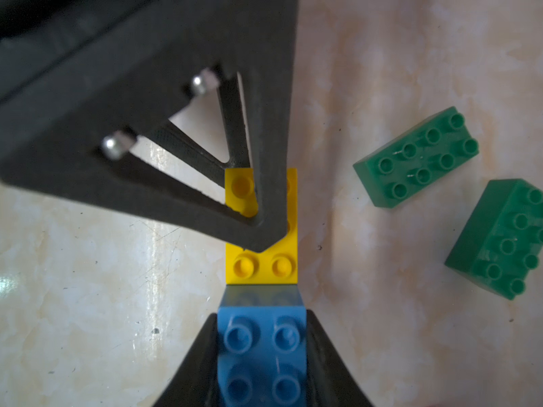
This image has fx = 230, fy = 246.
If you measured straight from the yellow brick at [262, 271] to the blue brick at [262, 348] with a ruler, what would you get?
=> roughly 1.1 in
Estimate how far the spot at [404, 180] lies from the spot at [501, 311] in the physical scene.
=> roughly 4.7 in
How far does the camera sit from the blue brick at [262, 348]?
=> roughly 3.2 in
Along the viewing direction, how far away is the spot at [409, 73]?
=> roughly 6.3 in
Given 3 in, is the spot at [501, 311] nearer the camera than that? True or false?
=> false
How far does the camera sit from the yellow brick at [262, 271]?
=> roughly 3.9 in
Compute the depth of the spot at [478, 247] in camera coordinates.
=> roughly 5.9 in
